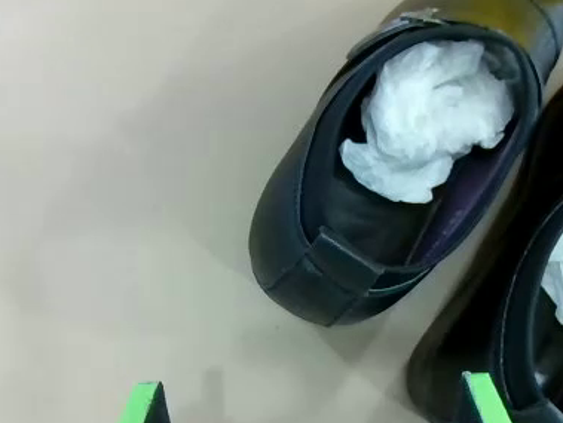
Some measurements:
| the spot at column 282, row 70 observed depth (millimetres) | 279 |
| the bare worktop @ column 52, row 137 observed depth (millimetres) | 257 |
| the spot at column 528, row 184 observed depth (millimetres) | 250 |
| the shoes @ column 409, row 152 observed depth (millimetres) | 209 |
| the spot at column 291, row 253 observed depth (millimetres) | 190 |
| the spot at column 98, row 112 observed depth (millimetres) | 262 |
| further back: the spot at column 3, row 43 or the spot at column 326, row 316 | spot at column 3, row 43 |
